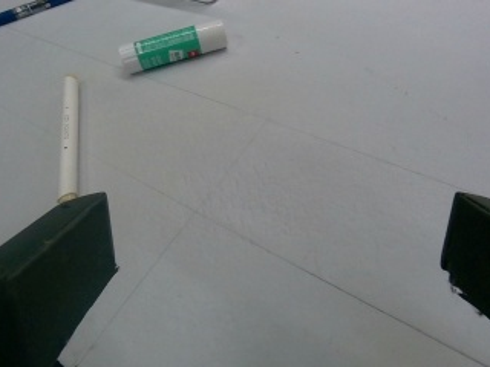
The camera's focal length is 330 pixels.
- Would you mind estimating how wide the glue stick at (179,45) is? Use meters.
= 0.023
